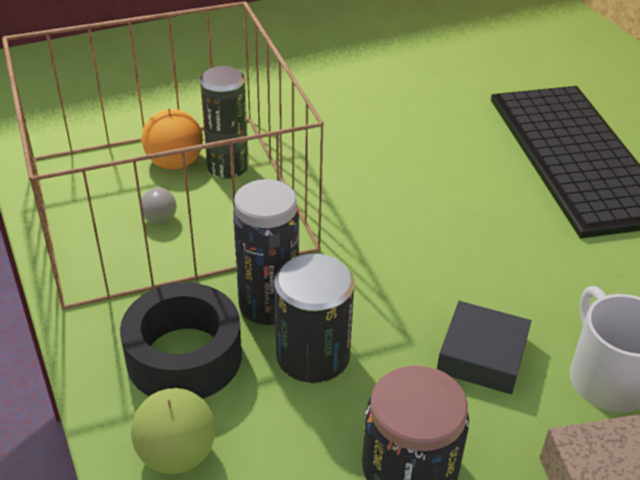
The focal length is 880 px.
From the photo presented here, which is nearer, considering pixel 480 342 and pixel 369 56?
pixel 480 342

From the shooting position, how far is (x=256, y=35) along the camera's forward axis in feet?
3.48

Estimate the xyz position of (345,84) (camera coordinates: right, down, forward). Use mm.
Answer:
(37, -225, 1272)

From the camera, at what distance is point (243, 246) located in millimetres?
845

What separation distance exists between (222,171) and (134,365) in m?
0.34

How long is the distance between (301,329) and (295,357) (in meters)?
0.04

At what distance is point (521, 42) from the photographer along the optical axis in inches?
54.09

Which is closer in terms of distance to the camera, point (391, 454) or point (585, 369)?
point (391, 454)

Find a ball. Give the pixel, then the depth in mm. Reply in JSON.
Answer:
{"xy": [159, 206], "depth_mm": 1002}

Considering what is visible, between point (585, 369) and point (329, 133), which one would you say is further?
point (329, 133)

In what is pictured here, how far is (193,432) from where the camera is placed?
0.74 meters

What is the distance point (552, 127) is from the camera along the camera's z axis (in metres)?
1.17

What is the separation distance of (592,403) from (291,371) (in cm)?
29.0

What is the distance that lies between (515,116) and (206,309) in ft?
1.78

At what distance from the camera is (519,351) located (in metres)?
0.85

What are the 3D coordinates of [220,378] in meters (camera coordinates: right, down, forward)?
(-0.095, 0.132, 0.839)

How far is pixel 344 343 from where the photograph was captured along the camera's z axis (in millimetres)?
835

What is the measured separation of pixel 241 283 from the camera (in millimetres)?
885

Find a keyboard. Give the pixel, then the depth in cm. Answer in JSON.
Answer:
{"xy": [576, 158], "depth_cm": 111.6}
